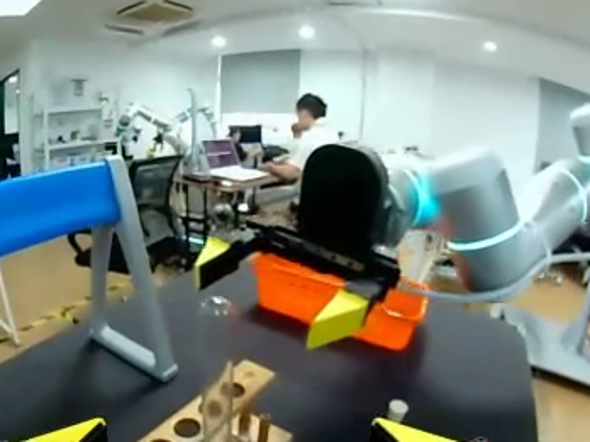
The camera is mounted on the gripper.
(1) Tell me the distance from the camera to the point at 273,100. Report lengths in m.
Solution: 5.66
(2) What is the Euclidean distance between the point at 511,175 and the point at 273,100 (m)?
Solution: 3.75
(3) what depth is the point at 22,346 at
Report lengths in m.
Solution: 1.45
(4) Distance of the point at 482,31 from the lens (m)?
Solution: 3.16
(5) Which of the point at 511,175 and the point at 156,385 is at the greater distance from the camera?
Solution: point at 511,175
